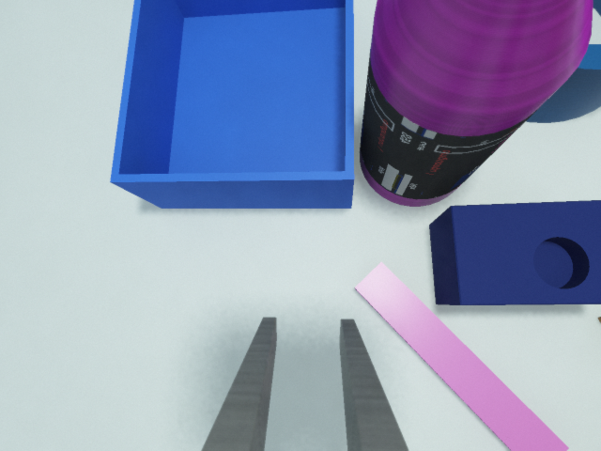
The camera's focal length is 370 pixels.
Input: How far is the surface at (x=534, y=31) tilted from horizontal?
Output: 60 degrees
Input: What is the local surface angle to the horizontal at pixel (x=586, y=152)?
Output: 0 degrees
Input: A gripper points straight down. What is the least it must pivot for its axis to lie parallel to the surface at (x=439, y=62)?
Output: 30 degrees
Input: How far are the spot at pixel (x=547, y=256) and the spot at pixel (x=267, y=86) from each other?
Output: 17.0 centimeters
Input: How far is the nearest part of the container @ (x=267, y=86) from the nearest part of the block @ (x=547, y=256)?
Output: 4.2 centimeters
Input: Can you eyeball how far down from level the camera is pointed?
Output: 77 degrees
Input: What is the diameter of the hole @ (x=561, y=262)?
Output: 2.1 centimeters
